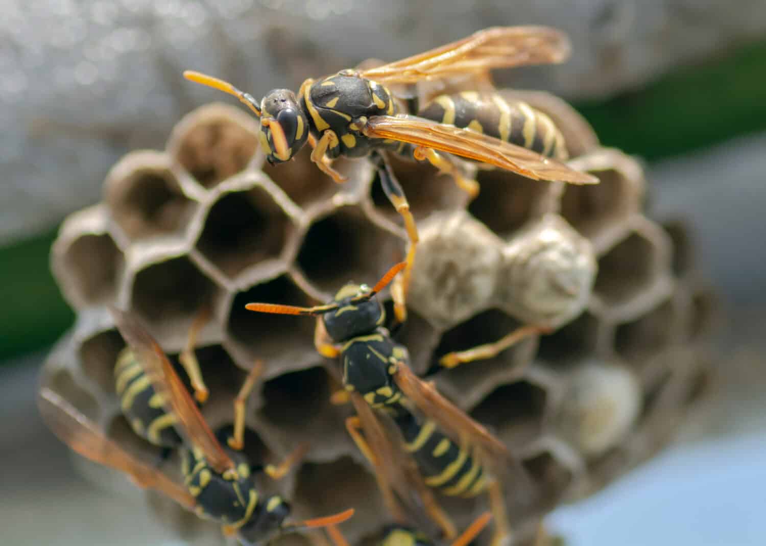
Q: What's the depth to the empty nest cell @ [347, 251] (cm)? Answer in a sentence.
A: The depth is 6.7 centimetres.
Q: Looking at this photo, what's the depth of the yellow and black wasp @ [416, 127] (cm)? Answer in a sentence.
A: It's roughly 6.0 centimetres from the lens.
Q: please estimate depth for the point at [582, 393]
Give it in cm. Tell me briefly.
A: Depth: 6.8 centimetres.
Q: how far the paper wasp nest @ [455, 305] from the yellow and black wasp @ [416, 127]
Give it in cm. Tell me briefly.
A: Around 0.9 centimetres.
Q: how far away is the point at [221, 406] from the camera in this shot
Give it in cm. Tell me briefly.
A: About 6.7 centimetres.
